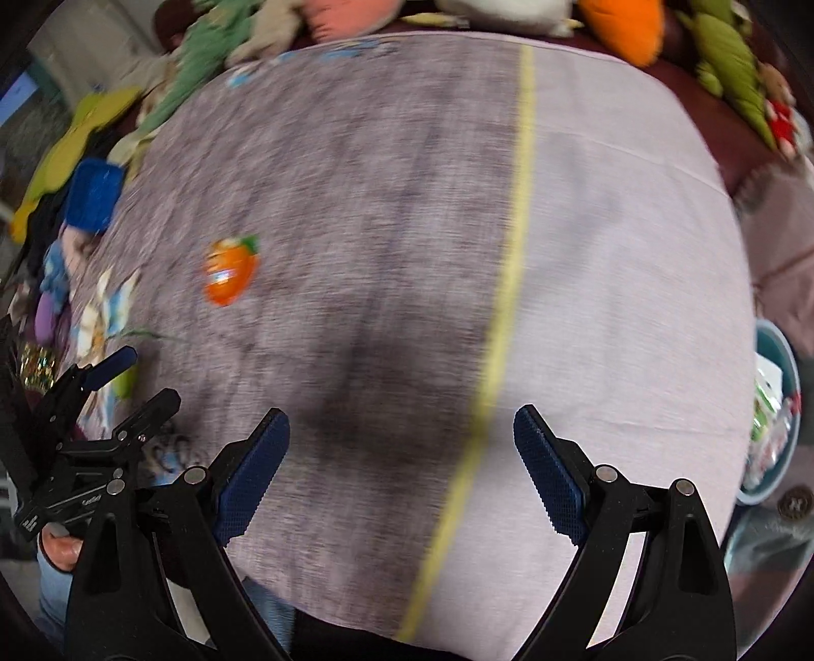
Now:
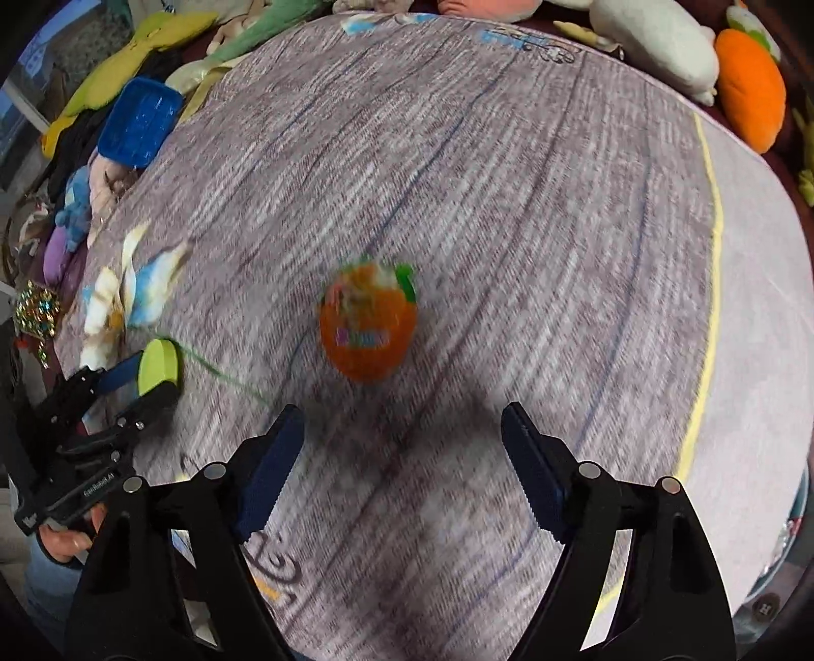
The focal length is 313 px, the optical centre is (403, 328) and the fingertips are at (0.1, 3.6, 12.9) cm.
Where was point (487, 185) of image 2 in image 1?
[304, 168]
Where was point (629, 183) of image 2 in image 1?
[418, 123]
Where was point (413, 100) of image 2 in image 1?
[267, 128]
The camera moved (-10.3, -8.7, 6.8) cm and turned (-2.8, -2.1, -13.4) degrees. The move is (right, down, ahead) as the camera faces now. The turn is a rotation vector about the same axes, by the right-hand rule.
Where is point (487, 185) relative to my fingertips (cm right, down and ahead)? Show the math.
Match in image 1: (304, 168)
Lens distortion: too large to triangulate
Depth by eye ≈ 19.1 cm
Right of the camera ≈ 5.7 cm
Down from the camera ≈ -9.7 cm
Offset = (right, down, depth) − fingertips = (5.7, -9.7, 19.1) − (0.1, 3.6, 12.9) = (5.6, -13.3, 6.2) cm
Between the fingers? no
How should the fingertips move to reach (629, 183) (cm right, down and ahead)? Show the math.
Match in image 1: (418, 123)
Lens distortion: too large to triangulate
Depth by eye ≈ 17.7 cm
Right of the camera ≈ 17.6 cm
Down from the camera ≈ -11.3 cm
Offset = (right, down, depth) − fingertips = (17.6, -11.3, 17.7) − (0.1, 3.6, 12.9) = (17.5, -14.9, 4.8) cm
Between the fingers? no
